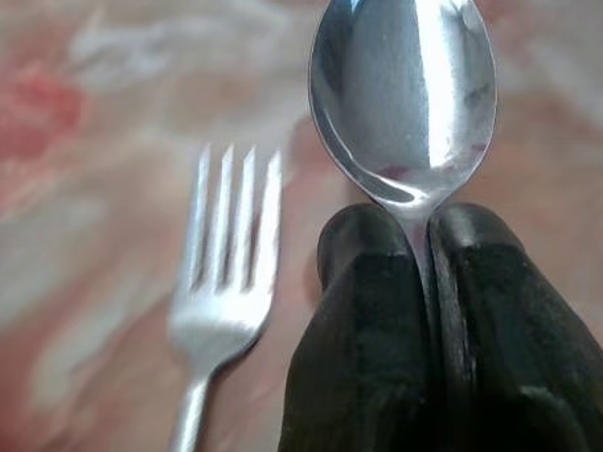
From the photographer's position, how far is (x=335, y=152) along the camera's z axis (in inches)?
4.78

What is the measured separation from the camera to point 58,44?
7.07 inches

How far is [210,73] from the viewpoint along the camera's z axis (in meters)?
0.172

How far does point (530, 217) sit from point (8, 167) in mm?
144

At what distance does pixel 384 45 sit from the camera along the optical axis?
0.117 metres

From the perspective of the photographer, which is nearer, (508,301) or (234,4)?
(508,301)

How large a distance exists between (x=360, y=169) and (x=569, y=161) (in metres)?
0.073

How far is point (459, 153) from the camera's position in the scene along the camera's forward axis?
118 mm

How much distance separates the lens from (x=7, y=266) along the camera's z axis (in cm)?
13.6

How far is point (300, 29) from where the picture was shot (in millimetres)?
189

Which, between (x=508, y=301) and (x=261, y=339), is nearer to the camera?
(x=508, y=301)

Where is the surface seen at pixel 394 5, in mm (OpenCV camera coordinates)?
(21, -49, 118)

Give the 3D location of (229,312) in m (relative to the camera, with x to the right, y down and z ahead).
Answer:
(-0.016, 0.020, 0.124)

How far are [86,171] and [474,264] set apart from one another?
119mm

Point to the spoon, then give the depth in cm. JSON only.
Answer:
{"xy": [403, 77], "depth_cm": 11.5}

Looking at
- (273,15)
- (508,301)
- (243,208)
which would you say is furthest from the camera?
(273,15)

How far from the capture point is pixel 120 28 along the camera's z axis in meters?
0.186

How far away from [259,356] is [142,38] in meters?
0.120
